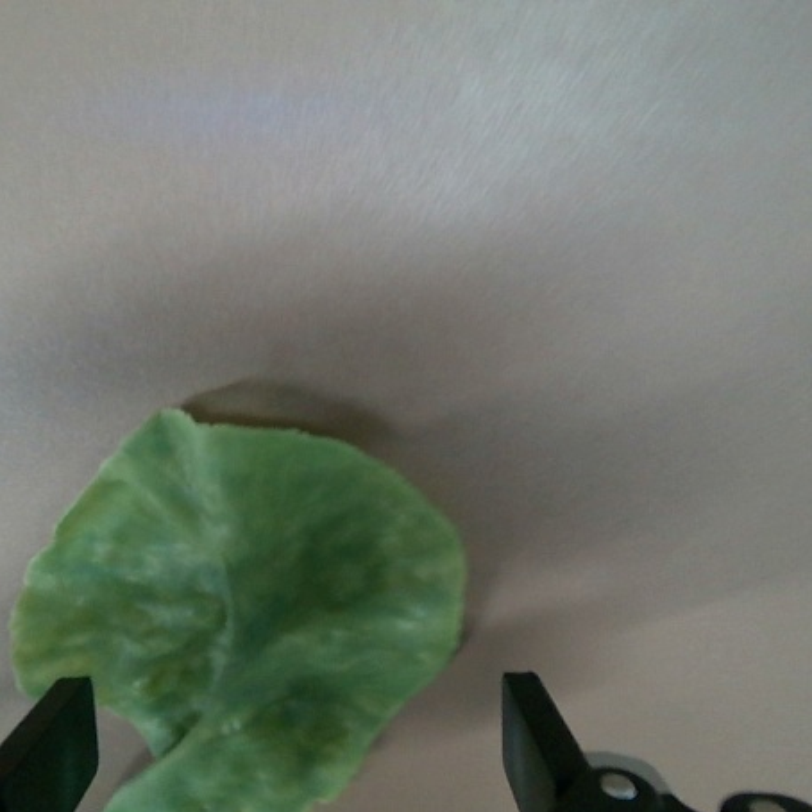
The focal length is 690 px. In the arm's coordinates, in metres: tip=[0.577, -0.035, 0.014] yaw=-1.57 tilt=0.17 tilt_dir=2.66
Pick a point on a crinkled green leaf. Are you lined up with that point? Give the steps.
Crinkled green leaf: pixel (253, 585)
Spot straight below the gripper: (308, 648)
Offset right in the image ≈ -0.014 m
Offset up in the image ≈ 0.017 m
Image right, in the arm's axes = (cos(yaw), sin(yaw)) = (cos(-1.57), sin(-1.57)) = (0.001, -1.000)
Image up, in the arm's axes = (-sin(yaw), cos(yaw)) = (1.000, 0.001)
Move = offset right × image right + offset up × image up = -0.014 × (0.001, -1.000) + 0.017 × (1.000, 0.001) = (0.017, 0.014) m
New position = tip + move = (0.577, -0.035) + (0.017, 0.014) = (0.594, -0.021) m
Distance to move = √(0.017² + 0.014²) = 0.022 m
Lined up (within 0.02 m)? 0.022 ≥ 0.02, so no
